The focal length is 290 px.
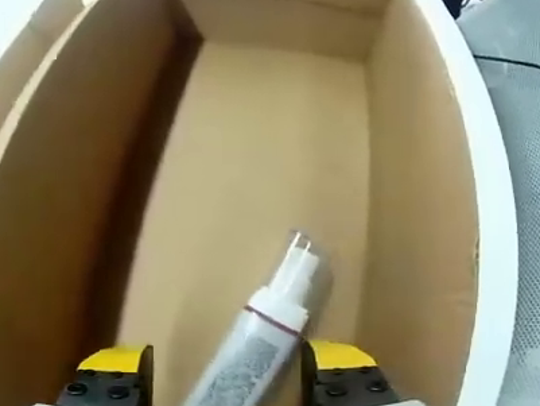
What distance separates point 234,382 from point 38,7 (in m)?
0.310

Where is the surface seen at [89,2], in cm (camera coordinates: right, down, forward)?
(-12.9, -16.3, 14.8)

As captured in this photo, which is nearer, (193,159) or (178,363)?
(178,363)

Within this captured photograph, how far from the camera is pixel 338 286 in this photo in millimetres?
146

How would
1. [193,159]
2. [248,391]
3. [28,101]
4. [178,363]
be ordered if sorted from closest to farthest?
[28,101] < [248,391] < [178,363] < [193,159]

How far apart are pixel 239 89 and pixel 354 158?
0.087 m

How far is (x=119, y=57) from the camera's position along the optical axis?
123mm

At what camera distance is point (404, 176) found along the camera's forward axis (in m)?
0.122

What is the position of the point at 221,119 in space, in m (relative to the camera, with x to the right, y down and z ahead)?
(-0.029, -0.053, 0.172)

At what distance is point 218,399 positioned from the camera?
0.328 ft

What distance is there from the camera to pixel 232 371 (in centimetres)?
10.5

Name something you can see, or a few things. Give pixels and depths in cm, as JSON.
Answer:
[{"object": "open shoe box", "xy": [46, 180], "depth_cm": 8.8}, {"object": "soft tube", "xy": [248, 360], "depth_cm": 10.7}]

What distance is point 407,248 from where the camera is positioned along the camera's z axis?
0.352 ft

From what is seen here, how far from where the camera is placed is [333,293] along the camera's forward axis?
0.476ft

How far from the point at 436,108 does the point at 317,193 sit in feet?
0.275

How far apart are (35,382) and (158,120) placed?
0.166 meters

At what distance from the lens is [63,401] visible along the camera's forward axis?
4.9cm

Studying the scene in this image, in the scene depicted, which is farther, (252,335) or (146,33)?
(146,33)
